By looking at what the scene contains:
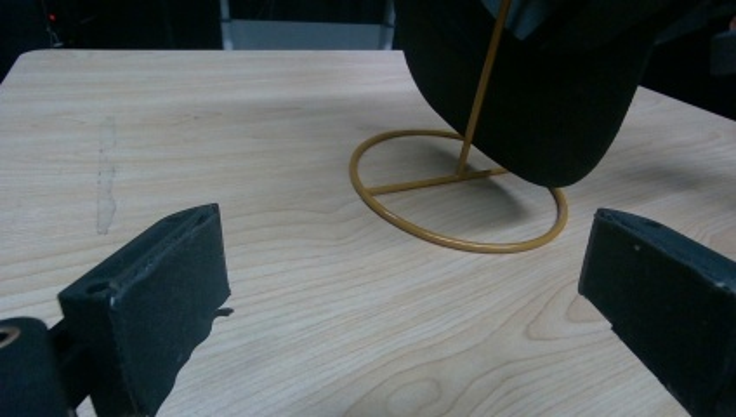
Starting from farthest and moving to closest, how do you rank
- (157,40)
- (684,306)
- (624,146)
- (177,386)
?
(157,40) → (624,146) → (177,386) → (684,306)

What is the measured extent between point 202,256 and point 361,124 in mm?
278

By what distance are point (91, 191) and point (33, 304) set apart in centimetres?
8.4

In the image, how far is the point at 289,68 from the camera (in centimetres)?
44.7

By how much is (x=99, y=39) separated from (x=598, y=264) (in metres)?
2.03

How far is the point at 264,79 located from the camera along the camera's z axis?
0.41m

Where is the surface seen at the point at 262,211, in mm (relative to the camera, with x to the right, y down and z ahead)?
(-61, 2, 223)

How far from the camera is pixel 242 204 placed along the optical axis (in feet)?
0.75

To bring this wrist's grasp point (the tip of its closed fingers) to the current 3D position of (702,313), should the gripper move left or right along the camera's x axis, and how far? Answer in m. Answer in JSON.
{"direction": "right", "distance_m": 0.045}

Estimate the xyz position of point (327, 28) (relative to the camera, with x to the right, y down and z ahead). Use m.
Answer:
(-0.177, -0.809, 1.688)

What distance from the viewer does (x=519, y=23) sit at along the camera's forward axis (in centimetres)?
23.5

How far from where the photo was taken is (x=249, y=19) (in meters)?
1.56

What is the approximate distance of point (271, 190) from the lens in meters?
0.24

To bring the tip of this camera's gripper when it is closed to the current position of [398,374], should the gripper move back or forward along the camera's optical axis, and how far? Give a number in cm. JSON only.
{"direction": "forward", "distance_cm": 3.8}

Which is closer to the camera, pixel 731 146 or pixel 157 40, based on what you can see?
pixel 731 146

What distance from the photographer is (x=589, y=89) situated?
0.20 m

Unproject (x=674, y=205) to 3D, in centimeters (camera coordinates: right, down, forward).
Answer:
(23.9, -0.2, 28.9)

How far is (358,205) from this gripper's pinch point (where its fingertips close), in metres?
0.13

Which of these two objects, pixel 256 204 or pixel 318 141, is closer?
pixel 256 204

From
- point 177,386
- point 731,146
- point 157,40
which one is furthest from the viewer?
point 157,40

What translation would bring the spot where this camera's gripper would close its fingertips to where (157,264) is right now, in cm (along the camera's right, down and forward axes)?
(-4.8, 0.3, -4.7)

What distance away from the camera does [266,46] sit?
1640mm

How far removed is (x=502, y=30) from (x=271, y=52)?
1.155ft

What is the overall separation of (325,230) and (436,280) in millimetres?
68

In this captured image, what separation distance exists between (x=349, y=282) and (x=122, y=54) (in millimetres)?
407

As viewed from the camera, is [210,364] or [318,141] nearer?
[210,364]

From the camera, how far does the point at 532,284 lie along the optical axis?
20.1cm
